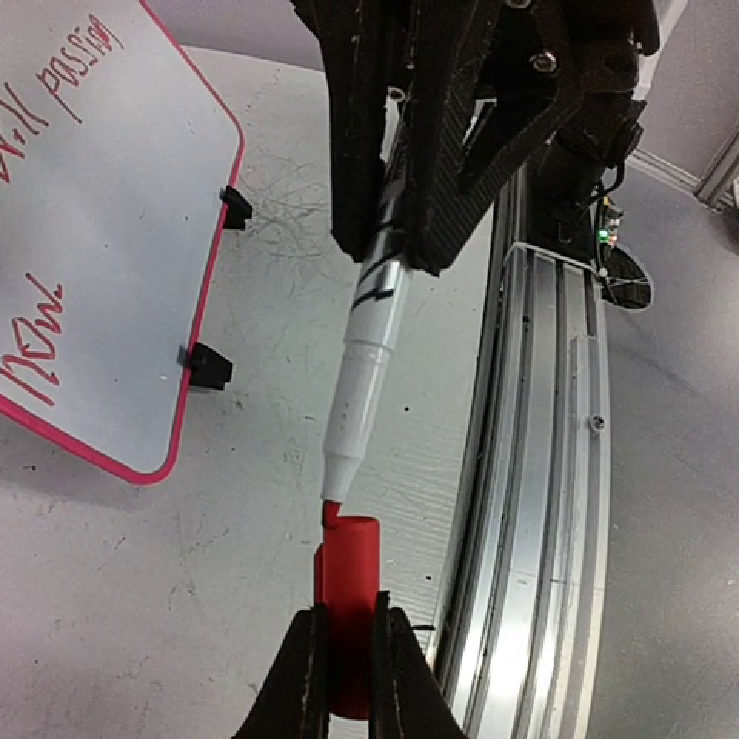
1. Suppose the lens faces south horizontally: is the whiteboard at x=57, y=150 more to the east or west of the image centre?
east
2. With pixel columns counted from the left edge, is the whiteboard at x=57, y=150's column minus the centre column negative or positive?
negative
